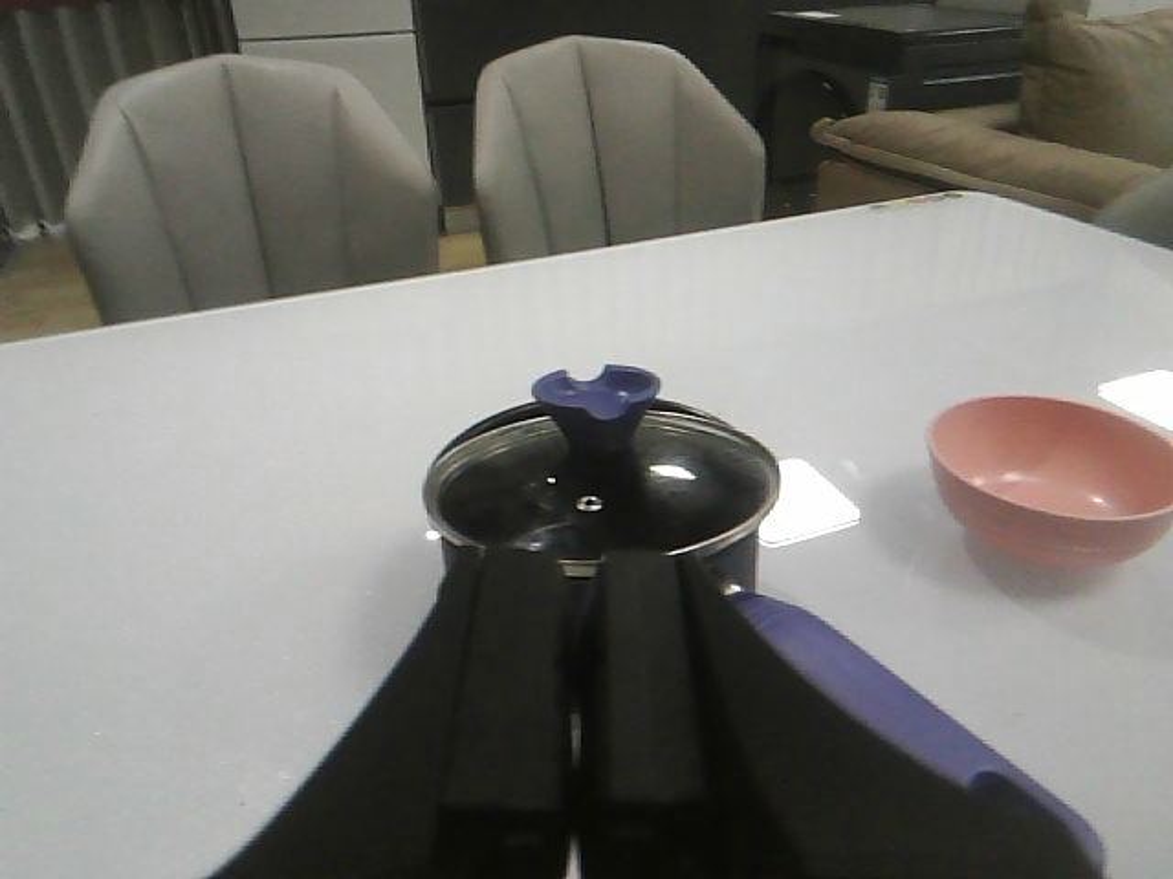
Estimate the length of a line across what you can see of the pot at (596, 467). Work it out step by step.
True size ≈ 16.9 cm
Edge pixels: (433, 461), (777, 482)
Apparent size = √((777 - 433)² + (482 - 461)²) = 345 px
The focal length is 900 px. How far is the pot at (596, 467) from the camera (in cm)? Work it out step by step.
Distance from the camera = focal length × true size / apparent size = 900 × 16.9 / 345 = 44.1 cm
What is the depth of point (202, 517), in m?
0.578
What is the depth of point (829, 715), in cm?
7.9
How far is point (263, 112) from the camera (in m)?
1.299
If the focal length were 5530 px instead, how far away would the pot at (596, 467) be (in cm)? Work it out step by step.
Distance from the camera = focal length × true size / apparent size = 5530 × 16.9 / 345 = 270.9 cm
